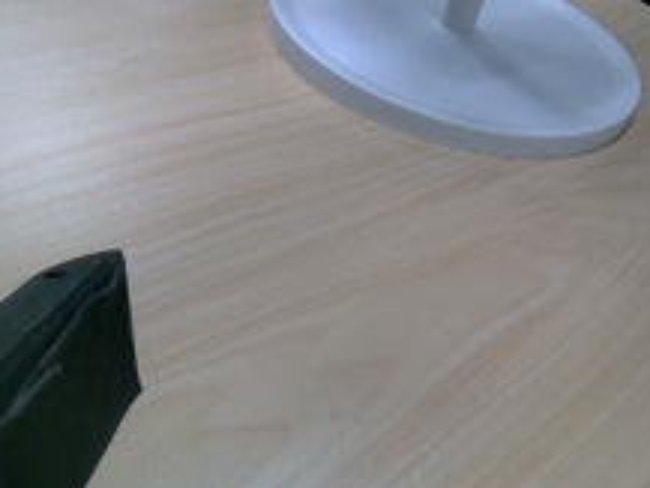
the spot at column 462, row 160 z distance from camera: 11.1 in
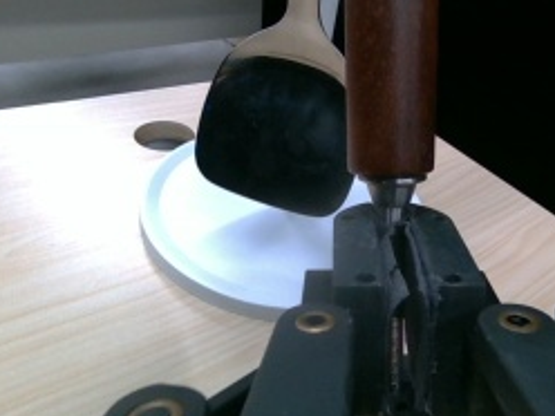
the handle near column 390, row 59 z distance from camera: 3.7 in
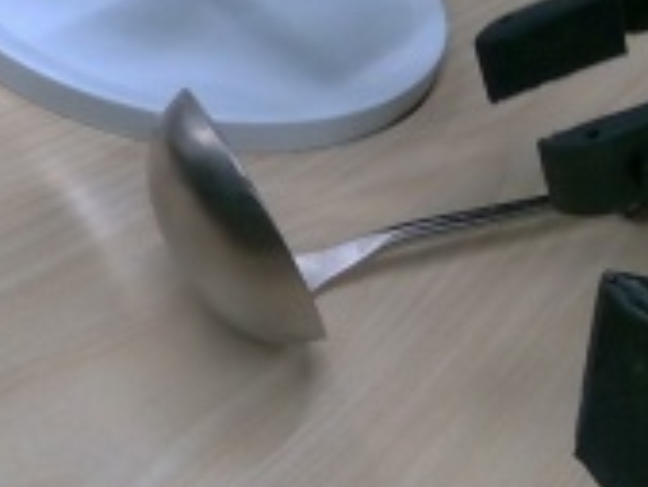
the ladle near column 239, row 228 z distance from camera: 7.0 in
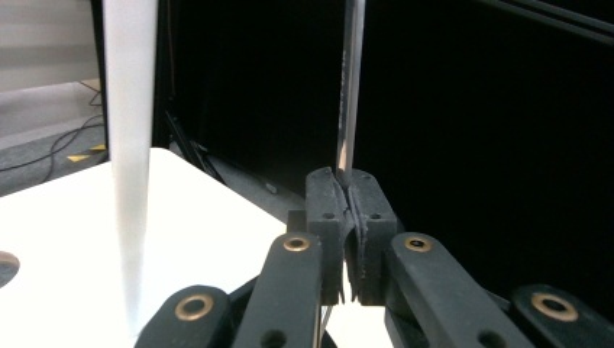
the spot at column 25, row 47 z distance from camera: 45.1 in
